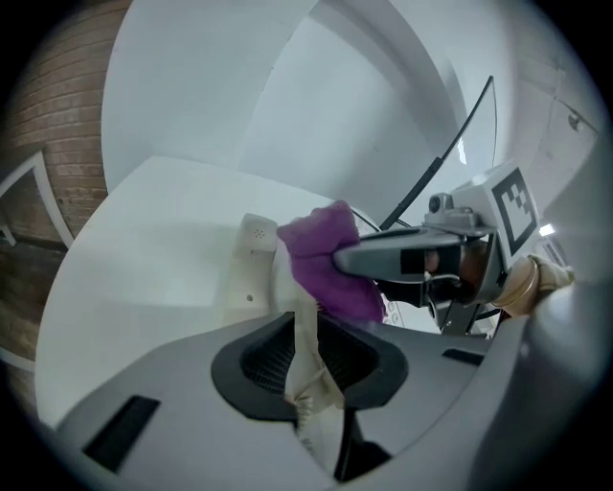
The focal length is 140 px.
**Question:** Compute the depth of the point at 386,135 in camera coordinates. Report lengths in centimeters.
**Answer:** roughly 57.2 cm

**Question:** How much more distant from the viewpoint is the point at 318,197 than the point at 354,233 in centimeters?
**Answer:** roughly 36.0 cm

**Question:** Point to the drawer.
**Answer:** can't see any drawer

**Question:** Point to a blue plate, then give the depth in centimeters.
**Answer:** not in this picture

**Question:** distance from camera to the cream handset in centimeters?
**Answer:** roughly 14.5 cm

